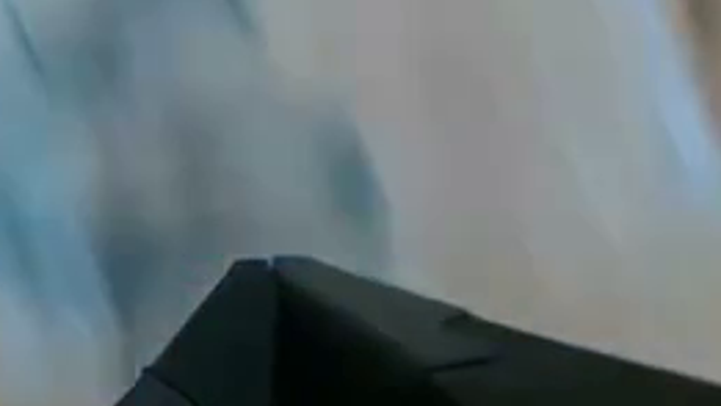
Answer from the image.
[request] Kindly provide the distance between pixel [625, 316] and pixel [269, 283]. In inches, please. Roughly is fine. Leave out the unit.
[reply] 5
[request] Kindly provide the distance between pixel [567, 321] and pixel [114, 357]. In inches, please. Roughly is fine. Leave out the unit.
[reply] 4
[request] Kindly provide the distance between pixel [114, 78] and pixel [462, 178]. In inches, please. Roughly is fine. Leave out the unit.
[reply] 3
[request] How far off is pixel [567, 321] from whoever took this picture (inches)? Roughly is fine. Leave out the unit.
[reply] 8
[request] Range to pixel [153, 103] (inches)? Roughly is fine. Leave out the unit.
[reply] 7
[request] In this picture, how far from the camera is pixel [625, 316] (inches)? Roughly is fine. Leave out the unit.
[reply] 8
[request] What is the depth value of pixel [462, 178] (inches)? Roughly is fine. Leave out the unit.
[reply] 8
